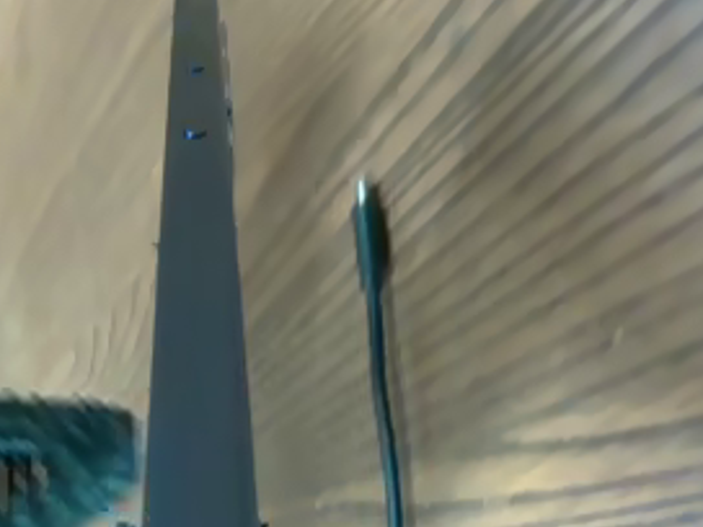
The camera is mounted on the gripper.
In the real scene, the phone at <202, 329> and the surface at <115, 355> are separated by 0.351 m, point to point.
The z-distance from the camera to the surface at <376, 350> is 0.260 m.
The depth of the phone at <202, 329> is 0.087 m.
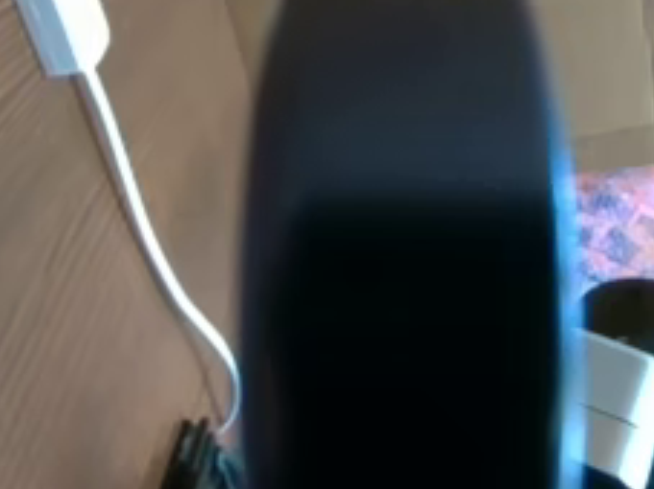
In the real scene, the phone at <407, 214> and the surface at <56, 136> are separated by 0.565 m, point to point.
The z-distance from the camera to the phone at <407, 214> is 0.048 m.
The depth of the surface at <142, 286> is 0.683 m.
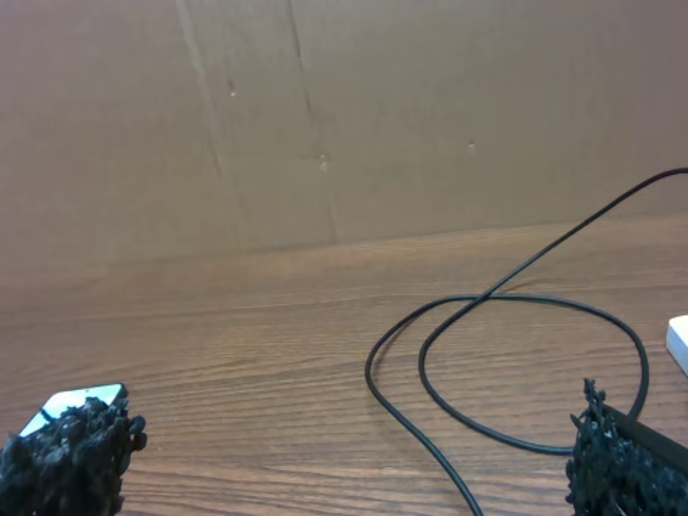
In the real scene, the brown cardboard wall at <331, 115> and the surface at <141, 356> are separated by 0.357 m, point to point.
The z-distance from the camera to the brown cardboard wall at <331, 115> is 0.587 m.
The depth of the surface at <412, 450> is 0.314 m.
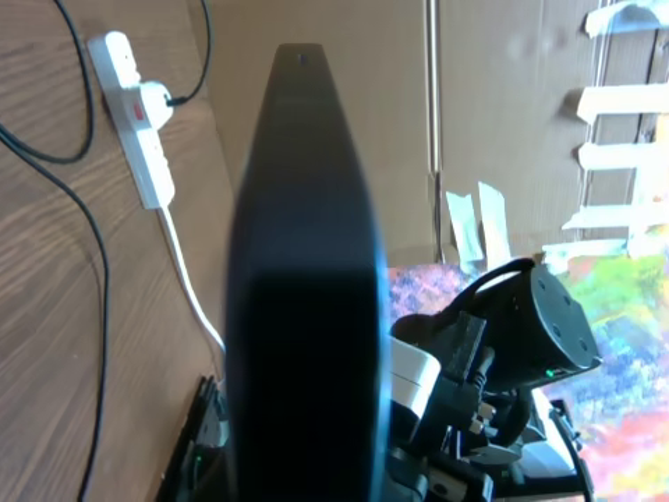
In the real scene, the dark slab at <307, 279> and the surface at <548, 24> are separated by 0.963 m, point to point.
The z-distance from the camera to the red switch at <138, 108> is 0.492 m.
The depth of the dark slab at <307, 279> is 0.049 m.
